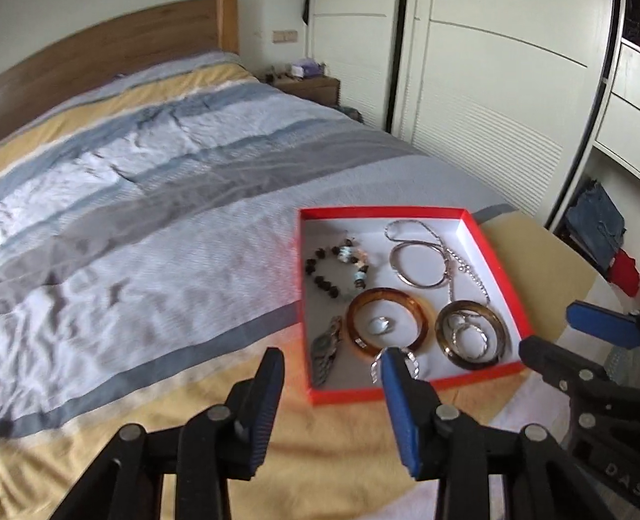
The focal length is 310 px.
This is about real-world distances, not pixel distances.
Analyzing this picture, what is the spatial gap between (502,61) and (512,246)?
88.9 cm

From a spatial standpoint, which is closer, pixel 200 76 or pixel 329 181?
pixel 329 181

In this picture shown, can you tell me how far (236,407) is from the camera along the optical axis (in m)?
0.082

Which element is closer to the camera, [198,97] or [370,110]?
[198,97]

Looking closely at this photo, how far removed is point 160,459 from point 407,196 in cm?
42.4

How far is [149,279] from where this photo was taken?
302 mm

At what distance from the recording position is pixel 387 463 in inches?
7.13

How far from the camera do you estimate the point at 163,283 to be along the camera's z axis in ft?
0.980

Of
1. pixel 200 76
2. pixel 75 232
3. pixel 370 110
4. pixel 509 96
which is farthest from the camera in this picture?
pixel 370 110

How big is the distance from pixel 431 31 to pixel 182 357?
139.1 centimetres

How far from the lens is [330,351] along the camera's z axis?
0.806 ft

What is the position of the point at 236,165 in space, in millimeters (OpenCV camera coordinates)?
(-143, -161, 490)

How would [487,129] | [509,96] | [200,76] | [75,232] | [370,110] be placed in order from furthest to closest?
[370,110]
[200,76]
[487,129]
[509,96]
[75,232]

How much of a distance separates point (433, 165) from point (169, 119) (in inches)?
29.75

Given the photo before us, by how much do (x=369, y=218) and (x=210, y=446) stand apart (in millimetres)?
310

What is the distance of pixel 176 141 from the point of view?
615 mm

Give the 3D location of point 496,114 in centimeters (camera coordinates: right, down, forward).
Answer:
(64.2, -54.7, 89.4)

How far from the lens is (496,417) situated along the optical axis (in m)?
0.198

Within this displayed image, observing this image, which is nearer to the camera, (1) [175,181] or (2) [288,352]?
(2) [288,352]

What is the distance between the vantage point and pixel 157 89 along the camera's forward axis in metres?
1.027

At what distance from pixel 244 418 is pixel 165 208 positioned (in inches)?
15.80

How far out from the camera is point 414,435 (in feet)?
0.231

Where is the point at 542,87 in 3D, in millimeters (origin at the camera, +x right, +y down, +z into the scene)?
(721, -585, 682)
